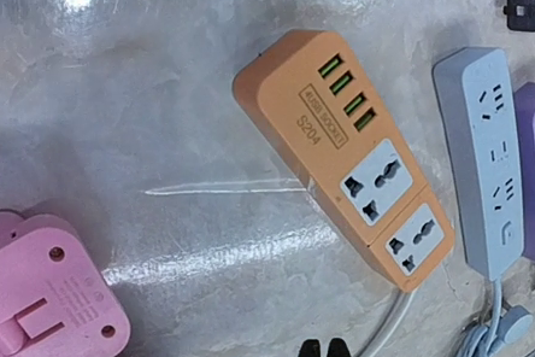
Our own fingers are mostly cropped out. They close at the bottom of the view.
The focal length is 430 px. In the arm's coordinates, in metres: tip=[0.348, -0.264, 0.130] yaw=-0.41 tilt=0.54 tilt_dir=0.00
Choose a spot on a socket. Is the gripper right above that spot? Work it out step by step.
Socket: pixel (472, 82)
Spot straight below the gripper: (196, 197)
Gap right in the picture ≈ 0.153 m
Gap up in the picture ≈ 0.048 m
Picture right, in the arm's axes = (cos(yaw), sin(yaw)) = (cos(-0.41), sin(-0.41)) = (0.917, -0.399)
Picture up, in the arm's axes = (-sin(yaw), cos(yaw)) = (0.399, 0.917)
Move = gap right × picture right + gap up × picture up = 0.153 × (0.917, -0.399) + 0.048 × (0.399, 0.917) = (0.159, -0.017) m
Target = tip + move = (0.348, -0.264) + (0.159, -0.017) = (0.507, -0.281) m
Distance to move = √(0.159² + (-0.017)²) = 0.160 m
Lined up (within 0.02 m)? 0.160 ≥ 0.02, so no
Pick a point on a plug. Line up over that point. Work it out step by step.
Plug: pixel (530, 11)
Spot straight below the gripper: (196, 197)
Gap right in the picture ≈ 0.219 m
Gap up in the picture ≈ 0.094 m
Picture right, in the arm's axes = (cos(yaw), sin(yaw)) = (cos(-0.41), sin(-0.41)) = (0.917, -0.399)
Picture up, in the arm's axes = (-sin(yaw), cos(yaw)) = (0.399, 0.917)
Move = gap right × picture right + gap up × picture up = 0.219 × (0.917, -0.399) + 0.094 × (0.399, 0.917) = (0.238, -0.001) m
Target = tip + move = (0.348, -0.264) + (0.238, -0.001) = (0.586, -0.265) m
Distance to move = √(0.238² + (-0.001)²) = 0.238 m
Lined up before moving (within 0.02 m)? 0.238 ≥ 0.02, so no
